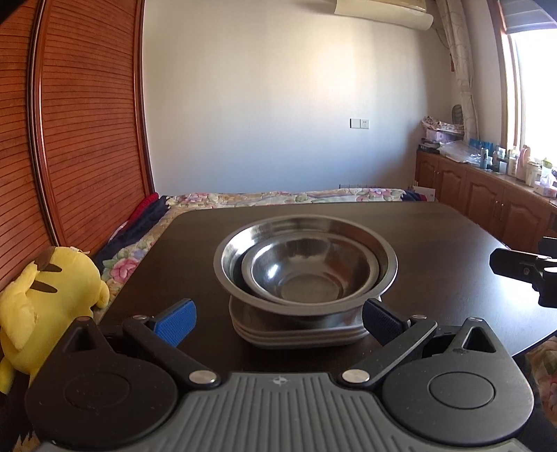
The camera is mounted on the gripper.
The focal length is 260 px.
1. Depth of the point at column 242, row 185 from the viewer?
225.5 centimetres
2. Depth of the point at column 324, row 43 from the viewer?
169.7 centimetres
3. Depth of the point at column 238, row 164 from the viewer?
217.0 centimetres
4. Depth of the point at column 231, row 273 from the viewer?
24.8 centimetres
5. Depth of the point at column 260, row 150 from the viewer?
212.0 centimetres
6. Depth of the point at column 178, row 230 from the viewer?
49.0 centimetres
